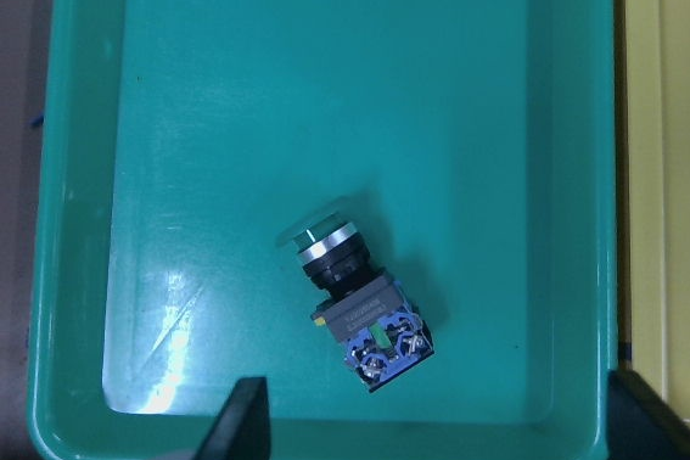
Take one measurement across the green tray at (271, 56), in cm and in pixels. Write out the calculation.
True size ≈ 24.6 cm
Opposite edges: (41, 183), (613, 183)
Apparent size = 613 − 41 = 572 px
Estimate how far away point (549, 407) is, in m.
0.255
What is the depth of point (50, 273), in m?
0.244
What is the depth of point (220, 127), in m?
0.273
